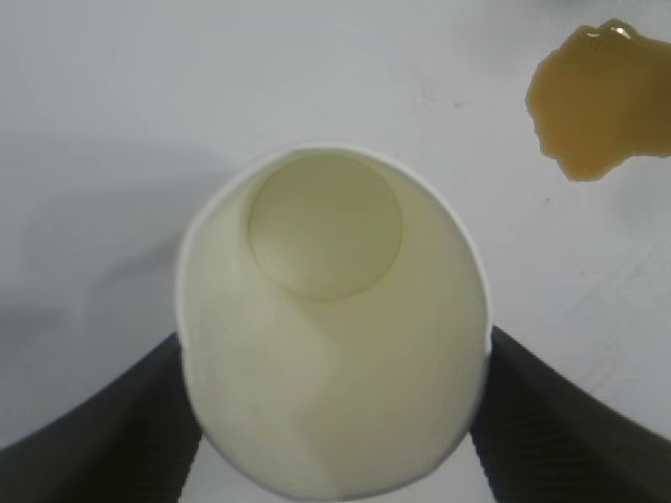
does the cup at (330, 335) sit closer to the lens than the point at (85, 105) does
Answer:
yes
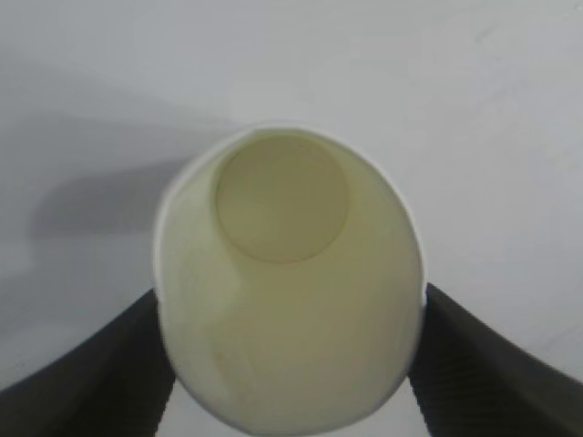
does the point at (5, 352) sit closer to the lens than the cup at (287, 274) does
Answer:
no
